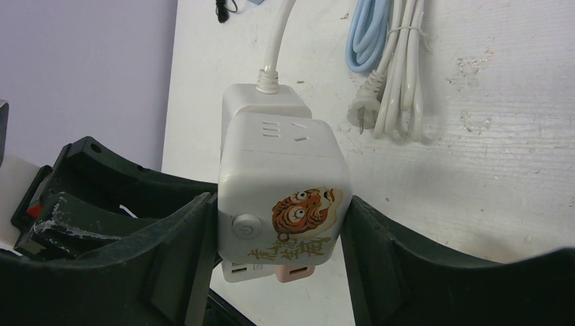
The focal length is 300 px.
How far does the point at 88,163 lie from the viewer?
0.184 m

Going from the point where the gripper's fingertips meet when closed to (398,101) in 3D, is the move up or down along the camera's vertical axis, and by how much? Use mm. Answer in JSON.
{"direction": "up", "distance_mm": 74}

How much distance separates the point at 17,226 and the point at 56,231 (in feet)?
0.088

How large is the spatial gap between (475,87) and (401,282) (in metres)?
0.237

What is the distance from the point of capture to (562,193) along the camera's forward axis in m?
0.205

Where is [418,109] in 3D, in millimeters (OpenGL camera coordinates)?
(117, 46, -257)

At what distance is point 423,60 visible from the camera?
0.276 metres

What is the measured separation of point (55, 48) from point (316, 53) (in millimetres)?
491

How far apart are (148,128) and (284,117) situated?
1.966 feet

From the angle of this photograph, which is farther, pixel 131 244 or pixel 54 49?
pixel 54 49

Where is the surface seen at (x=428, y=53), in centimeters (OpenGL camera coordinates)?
(13.4, 10.1, -27.2)

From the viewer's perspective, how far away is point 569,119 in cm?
20.5

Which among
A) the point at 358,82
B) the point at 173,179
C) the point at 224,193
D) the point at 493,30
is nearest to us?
the point at 224,193

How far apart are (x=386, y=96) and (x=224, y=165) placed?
0.661ft

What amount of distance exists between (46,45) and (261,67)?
0.405 metres

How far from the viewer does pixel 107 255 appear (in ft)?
0.231

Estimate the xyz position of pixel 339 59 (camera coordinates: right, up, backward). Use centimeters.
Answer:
(6.3, 12.0, -34.2)

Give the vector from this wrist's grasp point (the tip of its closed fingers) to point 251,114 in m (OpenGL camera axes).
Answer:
(-0.015, 0.043, -0.005)

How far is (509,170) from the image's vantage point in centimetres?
22.7

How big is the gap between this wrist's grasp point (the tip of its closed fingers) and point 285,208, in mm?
30

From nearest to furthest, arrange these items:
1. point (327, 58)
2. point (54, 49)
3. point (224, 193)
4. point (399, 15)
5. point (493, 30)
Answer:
point (224, 193) → point (493, 30) → point (399, 15) → point (327, 58) → point (54, 49)

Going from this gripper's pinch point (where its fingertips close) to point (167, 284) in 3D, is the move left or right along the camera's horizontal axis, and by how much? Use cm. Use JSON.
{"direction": "left", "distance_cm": 3.0}

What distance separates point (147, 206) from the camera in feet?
0.694

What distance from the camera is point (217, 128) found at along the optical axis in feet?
1.683

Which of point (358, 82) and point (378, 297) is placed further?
point (358, 82)

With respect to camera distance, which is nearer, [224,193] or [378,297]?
[378,297]

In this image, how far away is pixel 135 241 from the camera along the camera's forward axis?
3.31 inches
